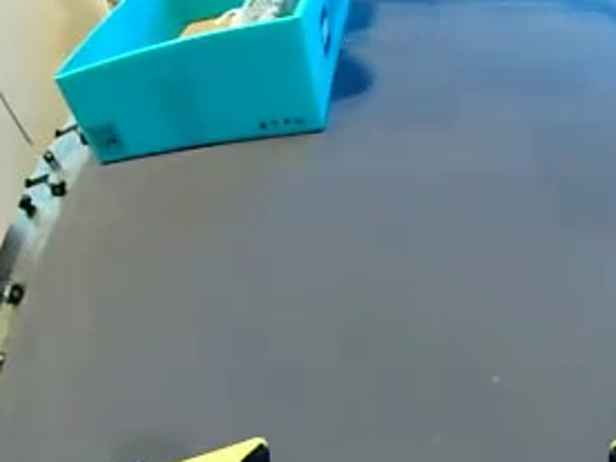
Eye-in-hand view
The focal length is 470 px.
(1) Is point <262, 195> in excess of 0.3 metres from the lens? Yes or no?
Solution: Yes
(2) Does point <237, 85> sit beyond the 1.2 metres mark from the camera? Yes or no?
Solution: No
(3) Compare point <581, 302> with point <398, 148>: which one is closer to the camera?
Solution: Of point <581, 302> and point <398, 148>, the shallower in depth is point <581, 302>.
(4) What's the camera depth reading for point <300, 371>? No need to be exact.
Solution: The z-distance from the camera to point <300, 371> is 0.34 metres.
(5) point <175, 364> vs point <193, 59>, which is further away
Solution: Between point <193, 59> and point <175, 364>, the one that lies farther from the camera is point <193, 59>.
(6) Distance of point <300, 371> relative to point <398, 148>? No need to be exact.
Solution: In the real scene, point <398, 148> and point <300, 371> are separated by 0.25 metres, point to point.
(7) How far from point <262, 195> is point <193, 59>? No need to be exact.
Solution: Between point <193, 59> and point <262, 195>, the distance is 0.16 metres.
